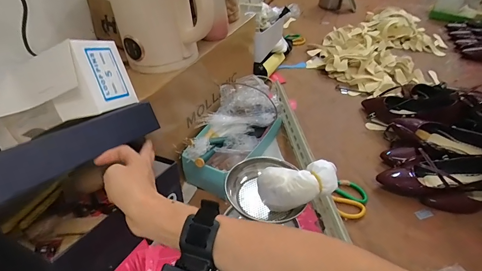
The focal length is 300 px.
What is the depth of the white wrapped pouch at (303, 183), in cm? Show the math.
Endpoints: (258, 192), (337, 180)
Physical span ≈ 11.6 cm
Apparent span = √((337 − 258)² + (192 − 180)²) = 80 px
Distance from the camera = focal length × physical span / apparent span = 300 × 11.6 / 80 = 43.5 cm
